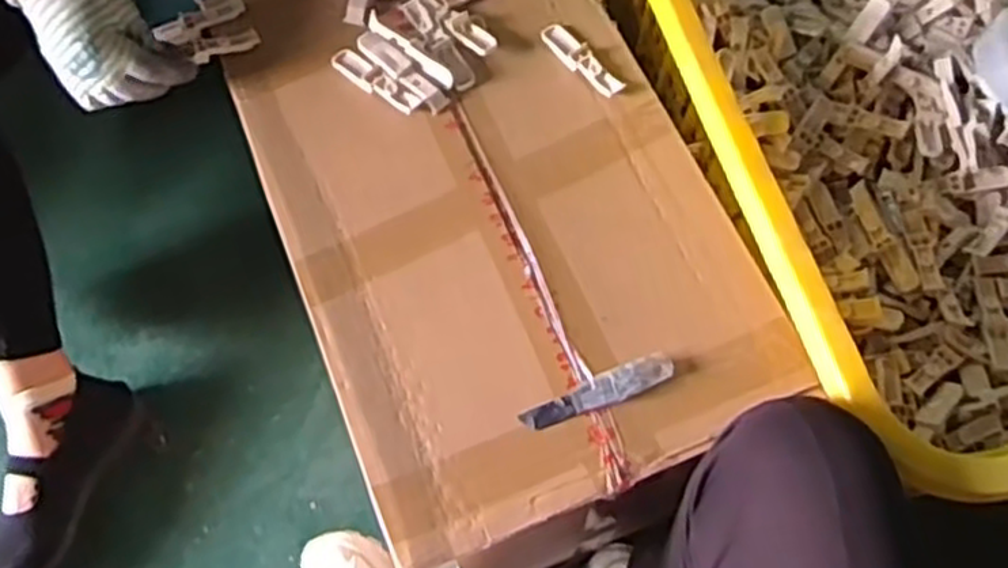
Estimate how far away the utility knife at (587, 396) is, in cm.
69.1
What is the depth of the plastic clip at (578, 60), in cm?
83.9
